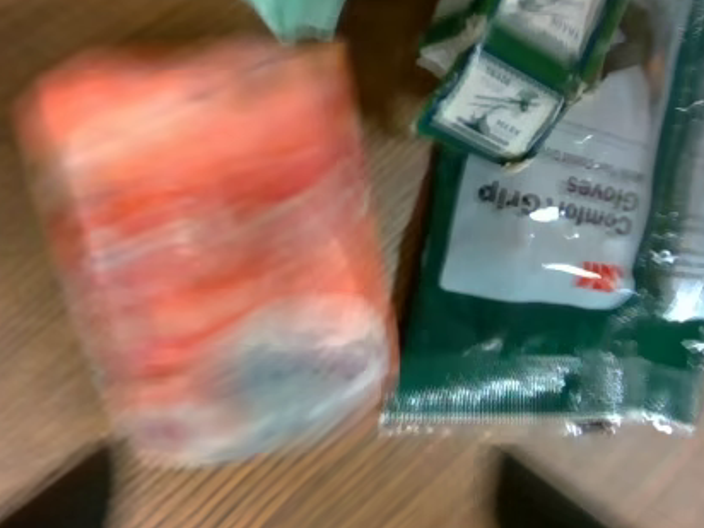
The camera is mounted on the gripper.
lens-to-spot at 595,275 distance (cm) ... 17
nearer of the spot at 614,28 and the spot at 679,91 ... spot at 614,28
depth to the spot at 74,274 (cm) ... 12
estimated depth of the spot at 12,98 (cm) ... 11
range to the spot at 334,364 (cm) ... 12
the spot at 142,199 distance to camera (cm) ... 10
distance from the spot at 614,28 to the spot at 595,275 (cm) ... 7
